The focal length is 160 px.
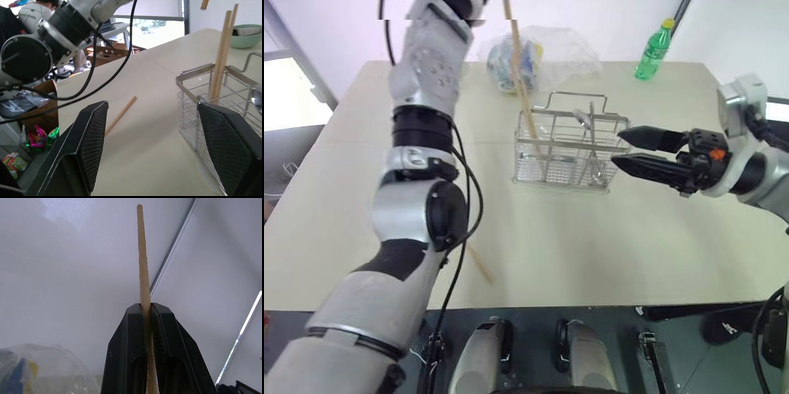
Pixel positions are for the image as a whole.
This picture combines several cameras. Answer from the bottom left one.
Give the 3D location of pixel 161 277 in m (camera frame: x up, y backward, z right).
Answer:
(0.084, -0.725, 0.138)

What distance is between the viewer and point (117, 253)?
58.1cm

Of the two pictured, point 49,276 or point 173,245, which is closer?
point 49,276

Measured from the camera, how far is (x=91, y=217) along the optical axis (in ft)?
1.63

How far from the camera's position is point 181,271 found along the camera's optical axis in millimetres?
765

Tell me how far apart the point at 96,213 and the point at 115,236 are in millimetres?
95

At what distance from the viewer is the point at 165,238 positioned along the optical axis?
2.244 ft

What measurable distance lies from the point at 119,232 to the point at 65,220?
6.98 inches

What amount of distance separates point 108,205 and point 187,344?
0.55 metres

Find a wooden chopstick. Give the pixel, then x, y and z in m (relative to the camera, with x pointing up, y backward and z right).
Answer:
(142, 259), at (0.024, -0.106, 0.008)

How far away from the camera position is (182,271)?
0.77 metres

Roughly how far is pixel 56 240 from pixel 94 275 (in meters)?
0.16

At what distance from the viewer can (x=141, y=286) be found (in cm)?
10.1

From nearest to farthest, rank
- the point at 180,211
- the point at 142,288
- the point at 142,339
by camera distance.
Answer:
the point at 142,339
the point at 142,288
the point at 180,211

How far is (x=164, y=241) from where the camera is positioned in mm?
685

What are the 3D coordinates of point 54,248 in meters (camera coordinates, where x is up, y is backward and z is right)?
(0.140, -0.470, -0.225)

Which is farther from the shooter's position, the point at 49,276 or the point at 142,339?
the point at 49,276

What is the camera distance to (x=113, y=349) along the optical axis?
0.06 metres
